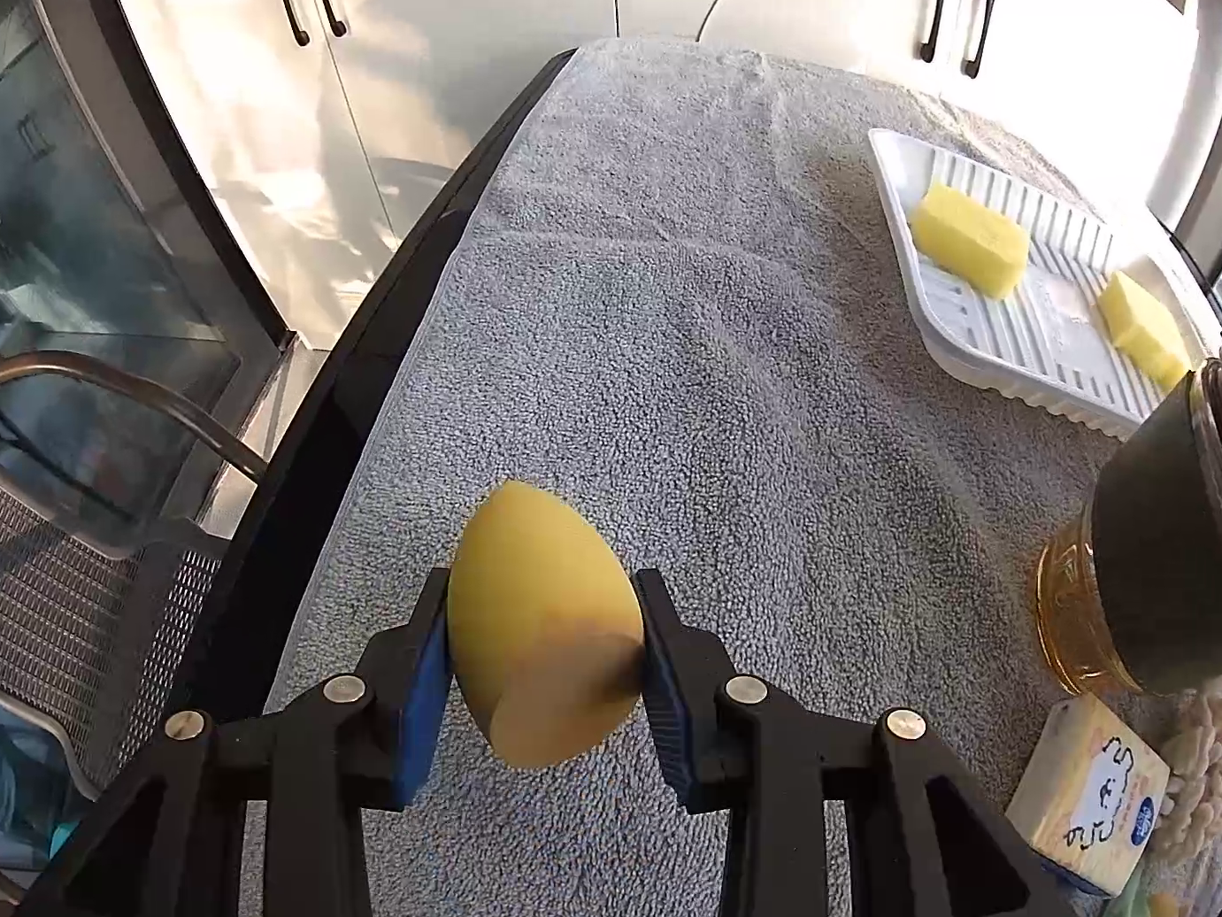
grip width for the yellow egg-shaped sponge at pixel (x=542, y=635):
36 millimeters.
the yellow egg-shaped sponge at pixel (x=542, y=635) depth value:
87 millimeters.
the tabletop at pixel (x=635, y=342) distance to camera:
206 millimeters.
